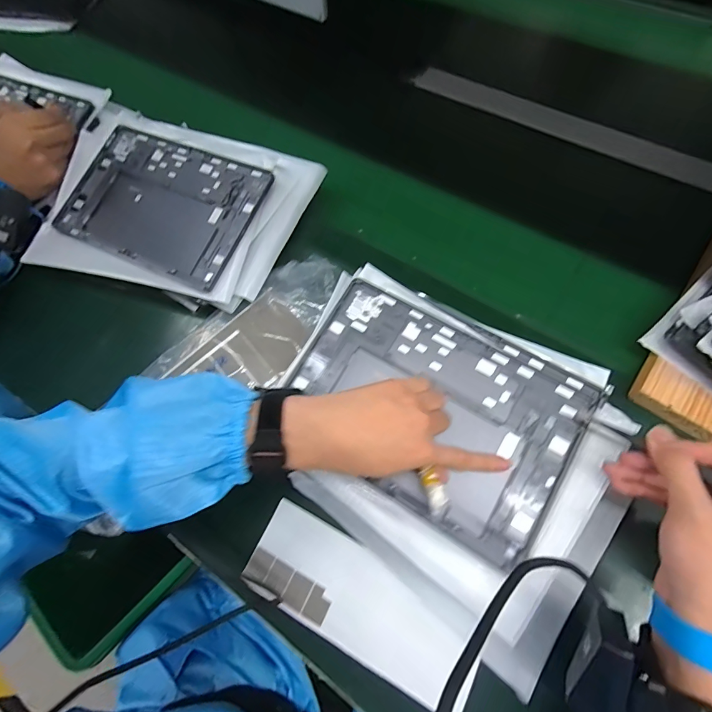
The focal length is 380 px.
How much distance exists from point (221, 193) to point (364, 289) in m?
0.227

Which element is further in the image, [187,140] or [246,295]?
[187,140]

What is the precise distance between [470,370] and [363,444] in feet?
0.449

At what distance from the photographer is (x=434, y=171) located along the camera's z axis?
0.729 metres

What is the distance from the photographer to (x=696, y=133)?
3.208 feet

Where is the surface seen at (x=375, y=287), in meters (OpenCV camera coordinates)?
(0.021, -0.072, 0.397)

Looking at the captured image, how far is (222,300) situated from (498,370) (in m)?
0.304

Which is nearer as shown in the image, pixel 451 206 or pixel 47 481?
pixel 47 481

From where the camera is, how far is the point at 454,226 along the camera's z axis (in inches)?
20.34

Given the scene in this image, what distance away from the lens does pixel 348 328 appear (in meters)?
0.390

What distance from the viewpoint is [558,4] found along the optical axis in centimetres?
67.0

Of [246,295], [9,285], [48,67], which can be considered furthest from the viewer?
[48,67]

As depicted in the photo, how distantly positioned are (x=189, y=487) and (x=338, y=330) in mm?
194

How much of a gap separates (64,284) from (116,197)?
0.131 metres

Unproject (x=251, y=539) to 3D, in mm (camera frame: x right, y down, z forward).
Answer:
(-102, 178, 384)

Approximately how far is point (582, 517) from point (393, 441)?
169 mm

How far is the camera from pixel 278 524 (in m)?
0.390

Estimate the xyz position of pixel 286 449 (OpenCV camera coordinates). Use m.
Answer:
(-0.049, 0.066, 0.278)

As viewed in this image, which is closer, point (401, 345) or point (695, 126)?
point (401, 345)

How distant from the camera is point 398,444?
0.297 meters

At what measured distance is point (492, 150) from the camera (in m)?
0.696

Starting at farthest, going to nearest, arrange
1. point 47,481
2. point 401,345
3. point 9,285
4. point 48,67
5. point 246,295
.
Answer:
point 48,67, point 9,285, point 246,295, point 401,345, point 47,481

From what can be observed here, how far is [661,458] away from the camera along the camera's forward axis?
0.863ft
